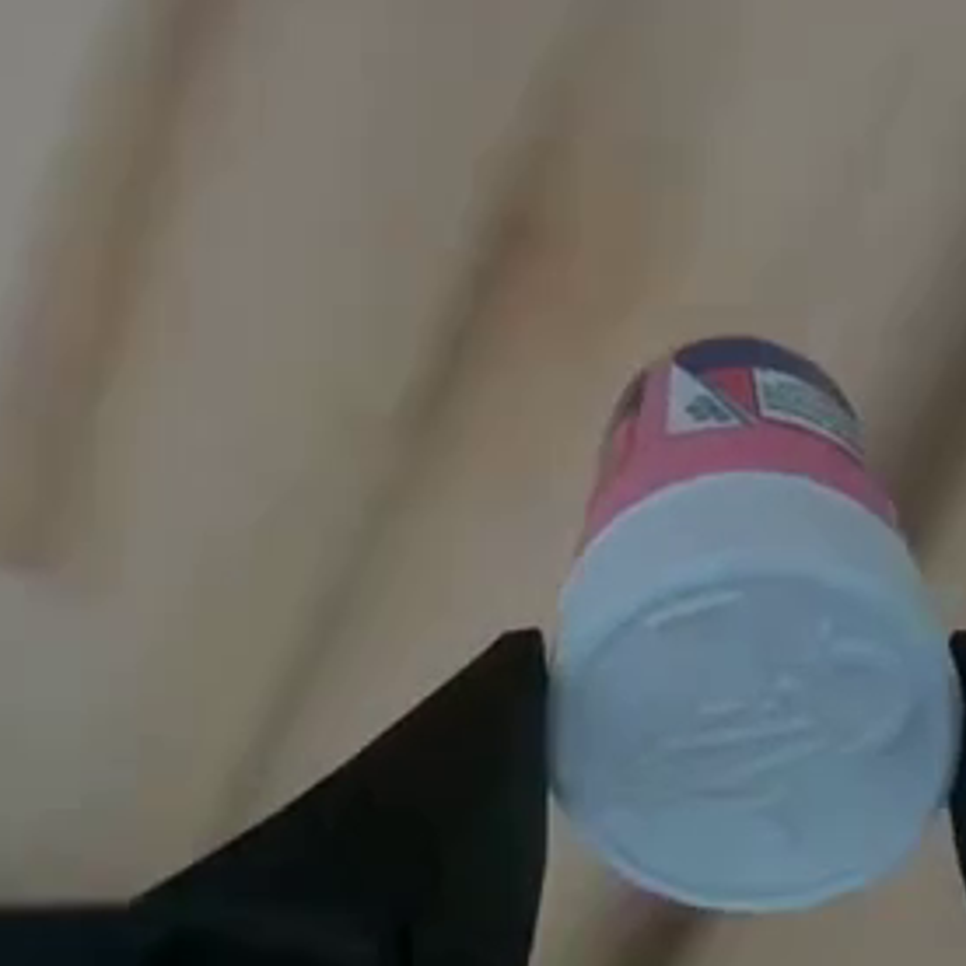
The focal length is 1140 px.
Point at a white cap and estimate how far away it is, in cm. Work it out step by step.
Pixel: (747, 610)
Edges: (754, 474), (754, 908)
Size in the image = 908 - 474 = 434 px
True size ≈ 3.9 cm
Distance = focal length * true size / size in the image = 1140 * 3.9 / 434 = 10.2 cm
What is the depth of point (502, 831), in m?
0.08
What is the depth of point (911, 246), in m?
0.28
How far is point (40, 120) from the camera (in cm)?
24.8
